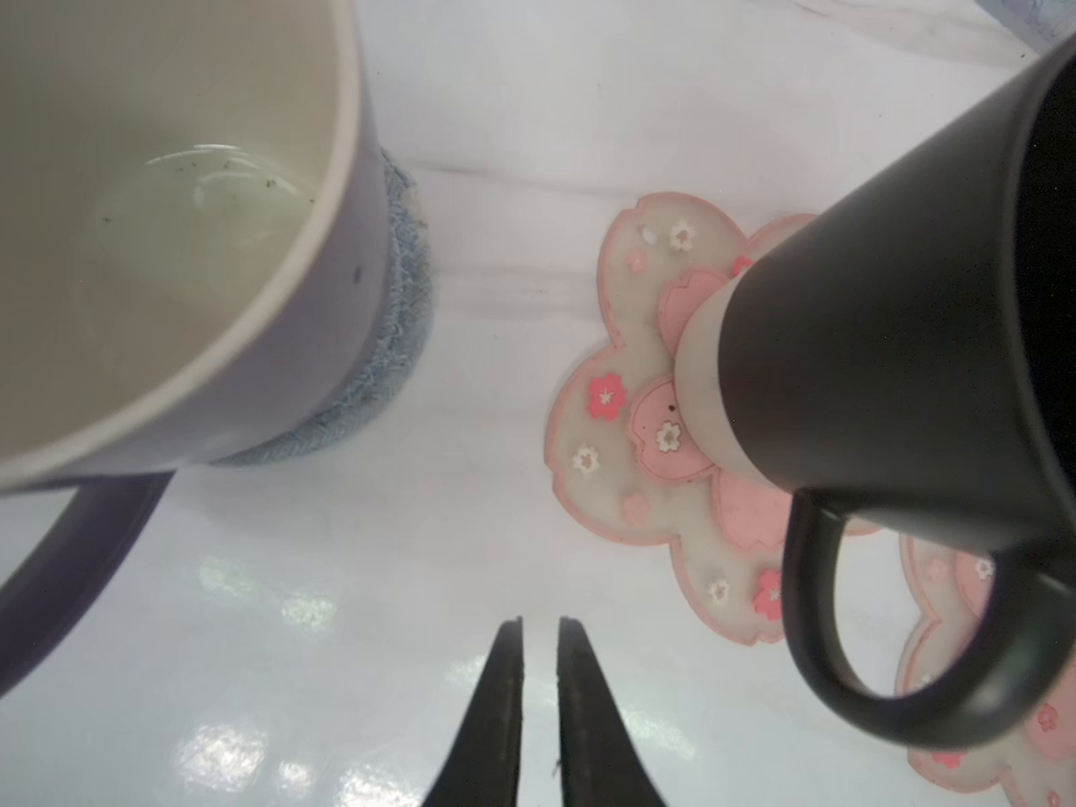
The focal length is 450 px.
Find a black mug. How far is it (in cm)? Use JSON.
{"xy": [954, 351], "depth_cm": 6.4}
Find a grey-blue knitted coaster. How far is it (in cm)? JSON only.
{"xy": [407, 309], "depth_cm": 14.1}
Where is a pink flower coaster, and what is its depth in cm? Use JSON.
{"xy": [1053, 760], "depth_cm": 18.6}
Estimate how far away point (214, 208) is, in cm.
13.0
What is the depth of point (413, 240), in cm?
14.3
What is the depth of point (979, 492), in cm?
6.8
